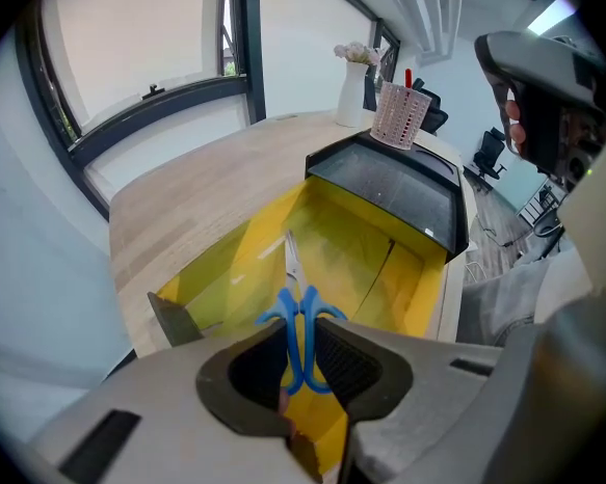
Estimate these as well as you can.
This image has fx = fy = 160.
measured depth of the spot at pixel column 308, row 141:
40.1cm
the yellow box at column 380, row 260 camera range:
18.5cm
